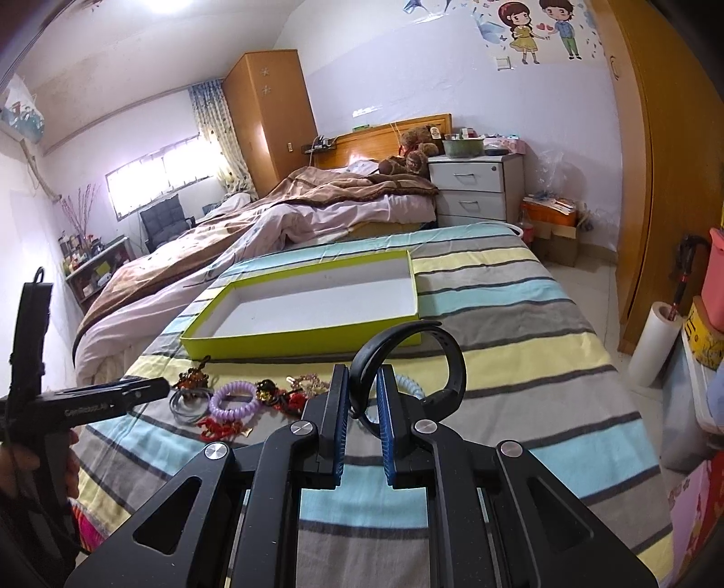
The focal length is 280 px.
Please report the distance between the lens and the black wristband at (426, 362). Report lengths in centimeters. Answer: 23
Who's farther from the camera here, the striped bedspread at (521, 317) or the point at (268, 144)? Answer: point at (268, 144)
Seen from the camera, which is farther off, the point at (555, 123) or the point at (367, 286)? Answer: point at (555, 123)
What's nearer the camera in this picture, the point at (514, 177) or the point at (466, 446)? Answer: point at (466, 446)
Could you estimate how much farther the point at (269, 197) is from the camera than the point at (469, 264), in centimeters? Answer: 183
